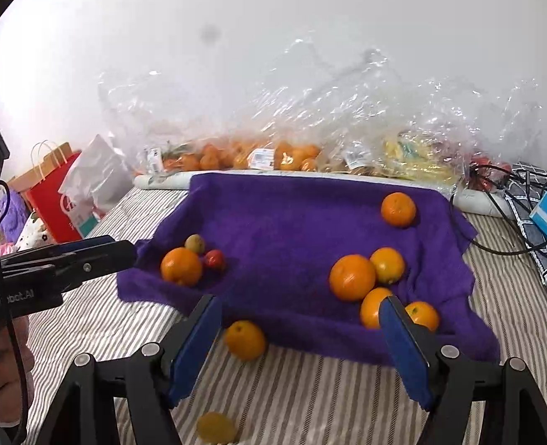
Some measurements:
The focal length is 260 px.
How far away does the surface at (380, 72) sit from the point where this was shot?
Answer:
0.348 m.
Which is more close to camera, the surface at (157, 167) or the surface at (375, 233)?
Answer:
The surface at (375, 233).
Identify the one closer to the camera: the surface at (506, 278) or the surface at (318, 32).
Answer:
The surface at (506, 278).
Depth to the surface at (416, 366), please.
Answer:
0.063 m.
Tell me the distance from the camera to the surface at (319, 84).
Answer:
0.376 m.
